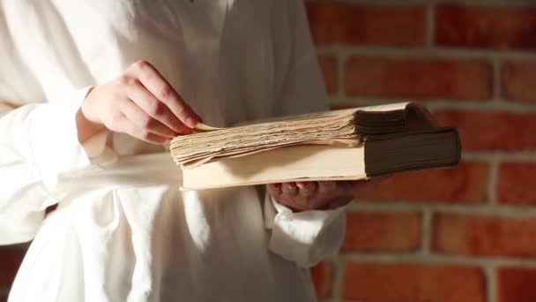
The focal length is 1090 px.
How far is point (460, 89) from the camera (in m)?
1.605
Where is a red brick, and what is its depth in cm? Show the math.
Pixel: (417, 78)
Endpoints: (345, 76), (489, 79)
Size in pixels = sqrt((489 - 345)**2 + (79 - 76)**2) = 144 px
Real size ~ 21.3 cm
Distance = focal length * real size / size in pixels = 1090 * 21.3 / 144 = 161.2 cm
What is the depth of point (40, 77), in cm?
112.7
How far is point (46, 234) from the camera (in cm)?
112.6
